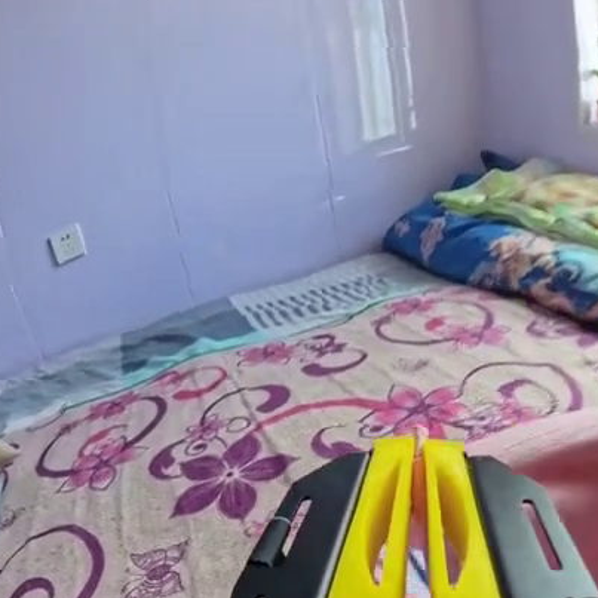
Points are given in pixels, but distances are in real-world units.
Question: How far do you reckon pixel (x=411, y=143) is from pixel (x=273, y=123)?
Answer: Around 0.64 m, point to point.

Question: Does pixel (x=416, y=235) fall at a range of less than 2.7 m from the camera?
Answer: yes

Question: closest to cam between pixel (x=386, y=91) and pixel (x=67, y=515)?
Answer: Going with pixel (x=67, y=515).

Question: what depth is pixel (x=413, y=141) at
Answer: Its depth is about 1.91 m.

